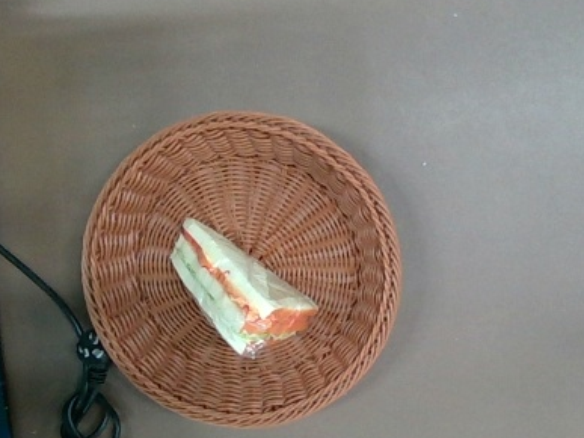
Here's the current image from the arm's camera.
1. What's the camera's distance to the sandwich at (x=240, y=289)? Answer in a sentence.
In camera coordinates, the sandwich at (x=240, y=289) has a depth of 48.5 cm.
2. distance from camera to the round reddish-brown wicker basket at (x=142, y=343)? Answer in a sentence.
The estimated depth of the round reddish-brown wicker basket at (x=142, y=343) from the camera is 57.0 cm.
3. Give me the range from the camera to the spot at (x=49, y=30). Tell me briefly.
The spot at (x=49, y=30) sits 59.2 cm from the camera.
4. please estimate depth for the spot at (x=346, y=414)
Answer in a sentence.
The distance from the camera to the spot at (x=346, y=414) comes out to 59.6 cm.
5. camera to the spot at (x=92, y=411) distance pls
Answer in a sentence.
The spot at (x=92, y=411) has a depth from the camera of 61.1 cm.
6. What's the camera depth reading for the spot at (x=509, y=141)? Answer in a sentence.
From the lens, the spot at (x=509, y=141) is about 56.5 cm away.
7. How far is the sandwich at (x=240, y=289) to the round reddish-brown wicker basket at (x=142, y=343)? Answer in a sentence.
Measured point to point, the sandwich at (x=240, y=289) and the round reddish-brown wicker basket at (x=142, y=343) are 14.7 cm apart.
